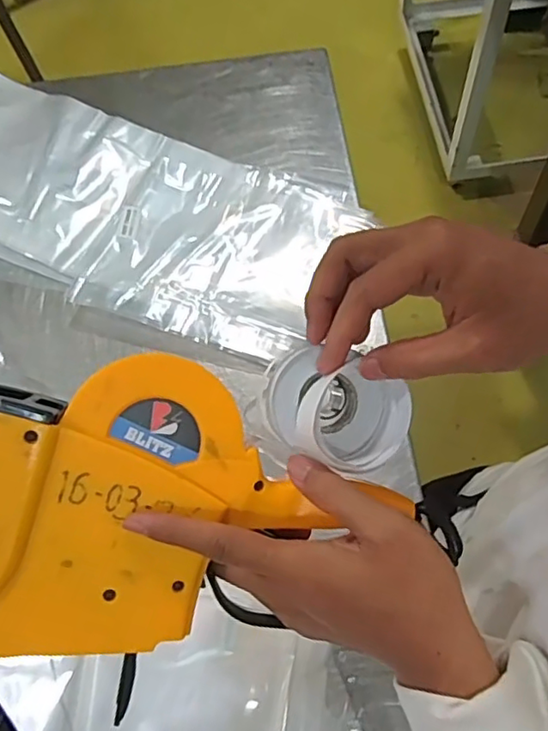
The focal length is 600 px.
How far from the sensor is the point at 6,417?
0.916ft

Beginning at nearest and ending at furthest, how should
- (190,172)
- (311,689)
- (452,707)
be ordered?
1. (452,707)
2. (311,689)
3. (190,172)

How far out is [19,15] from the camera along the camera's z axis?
226.6cm

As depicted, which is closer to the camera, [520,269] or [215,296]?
[520,269]

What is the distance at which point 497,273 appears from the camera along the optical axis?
27.2 centimetres

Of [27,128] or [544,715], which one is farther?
[27,128]

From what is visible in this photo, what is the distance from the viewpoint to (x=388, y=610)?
0.271 m

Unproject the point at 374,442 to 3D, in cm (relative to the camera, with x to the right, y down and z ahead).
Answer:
(5.9, 4.5, 33.0)

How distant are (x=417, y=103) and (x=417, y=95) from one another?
0.022 meters

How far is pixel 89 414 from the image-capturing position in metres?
0.293

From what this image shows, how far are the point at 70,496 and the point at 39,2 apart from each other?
2.544m

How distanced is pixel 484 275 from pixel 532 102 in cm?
187.7

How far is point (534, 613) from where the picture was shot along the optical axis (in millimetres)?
326

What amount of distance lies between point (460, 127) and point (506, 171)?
0.605 ft

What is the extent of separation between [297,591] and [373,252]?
0.565ft

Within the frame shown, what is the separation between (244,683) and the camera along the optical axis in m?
0.452

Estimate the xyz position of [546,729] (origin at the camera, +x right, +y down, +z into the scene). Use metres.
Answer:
(0.132, 0.175, 0.267)

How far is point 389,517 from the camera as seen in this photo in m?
0.281

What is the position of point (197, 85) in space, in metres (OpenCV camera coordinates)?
(-0.093, -0.355, 0.796)

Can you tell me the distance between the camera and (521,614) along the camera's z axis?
1.105ft

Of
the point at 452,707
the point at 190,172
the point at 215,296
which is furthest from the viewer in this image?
the point at 190,172

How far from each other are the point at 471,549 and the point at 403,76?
1.853m
